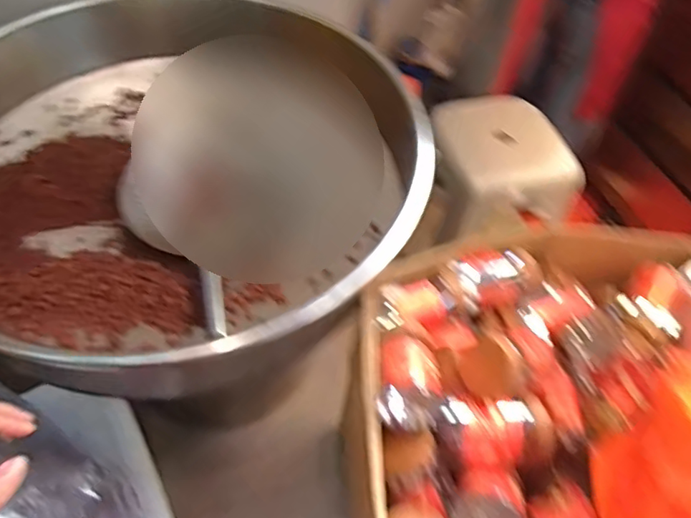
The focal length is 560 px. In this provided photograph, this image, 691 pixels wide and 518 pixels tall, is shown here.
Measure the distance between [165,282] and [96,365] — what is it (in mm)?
292

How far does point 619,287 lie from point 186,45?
1.064 metres

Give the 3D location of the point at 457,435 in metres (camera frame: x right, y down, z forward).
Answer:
(0.148, 0.229, 0.759)

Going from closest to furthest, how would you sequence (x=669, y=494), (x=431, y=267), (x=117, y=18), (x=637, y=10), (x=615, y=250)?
1. (x=669, y=494)
2. (x=431, y=267)
3. (x=615, y=250)
4. (x=117, y=18)
5. (x=637, y=10)

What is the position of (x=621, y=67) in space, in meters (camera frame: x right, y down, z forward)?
(0.787, -0.547, 1.542)

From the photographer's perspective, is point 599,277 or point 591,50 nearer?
point 599,277

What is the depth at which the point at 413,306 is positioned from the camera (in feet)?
2.749

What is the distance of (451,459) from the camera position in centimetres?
77.1

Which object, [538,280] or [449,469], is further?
[538,280]

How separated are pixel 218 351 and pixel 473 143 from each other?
0.802m

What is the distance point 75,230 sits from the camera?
104.0 cm

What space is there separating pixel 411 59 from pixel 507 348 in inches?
33.20

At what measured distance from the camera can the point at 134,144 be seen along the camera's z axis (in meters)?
1.156

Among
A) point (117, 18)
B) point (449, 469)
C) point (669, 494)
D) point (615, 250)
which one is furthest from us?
point (117, 18)

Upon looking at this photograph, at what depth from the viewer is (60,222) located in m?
1.037

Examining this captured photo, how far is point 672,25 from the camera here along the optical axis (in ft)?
5.003

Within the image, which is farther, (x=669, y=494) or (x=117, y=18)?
(x=117, y=18)

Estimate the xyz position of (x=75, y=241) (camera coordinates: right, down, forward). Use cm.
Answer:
(-49.2, -3.4, 102.0)

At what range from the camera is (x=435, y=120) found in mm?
1266

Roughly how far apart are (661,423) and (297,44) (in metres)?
0.857

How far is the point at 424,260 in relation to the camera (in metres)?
0.879

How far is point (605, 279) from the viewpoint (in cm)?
99.8

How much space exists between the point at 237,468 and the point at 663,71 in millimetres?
1602
